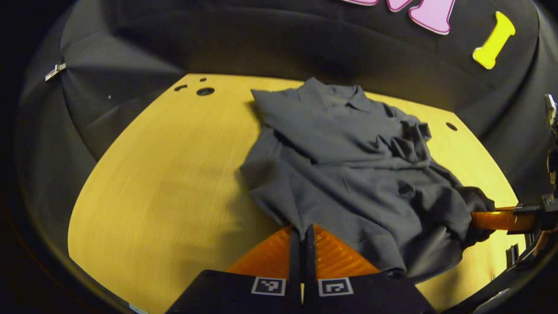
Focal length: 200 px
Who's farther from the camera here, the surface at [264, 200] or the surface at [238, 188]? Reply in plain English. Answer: The farther one is the surface at [238, 188].
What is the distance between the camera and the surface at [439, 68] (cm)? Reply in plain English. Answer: 39.5 centimetres from the camera.
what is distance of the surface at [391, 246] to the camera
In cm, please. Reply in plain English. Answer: Around 16.8 centimetres.
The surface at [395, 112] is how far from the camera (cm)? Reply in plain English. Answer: I'd say 43.8 centimetres.
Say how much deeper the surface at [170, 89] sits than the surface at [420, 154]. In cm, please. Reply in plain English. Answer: Roughly 22.9 centimetres.
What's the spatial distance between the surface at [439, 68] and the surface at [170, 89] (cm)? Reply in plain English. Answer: 86.2 centimetres
